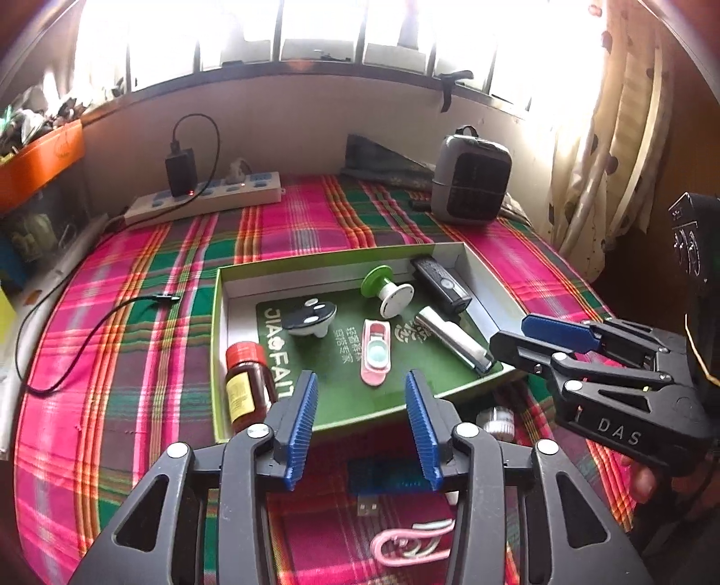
**Estimate depth: the surface at (x=353, y=471).**
5.3 in

**What's the range from the camera to the surface at (x=449, y=477)?**
2.5 in

**The surface at (x=314, y=471) is how far from the camera?**
5.7 in

**How far is the surface at (x=413, y=254) from where the picture was taken?**
10.4 in

**Distance, the surface at (x=344, y=123) to the surface at (x=129, y=371)?**
18.7 in

**What's the z-distance of the surface at (x=129, y=371) from the camera?**
6.5 in

**The surface at (x=449, y=477) and the surface at (x=413, y=254): distance?**
8.8 in

**Which sits in front relative to the camera, the surface at (x=344, y=123) or the surface at (x=136, y=401)?**
the surface at (x=136, y=401)

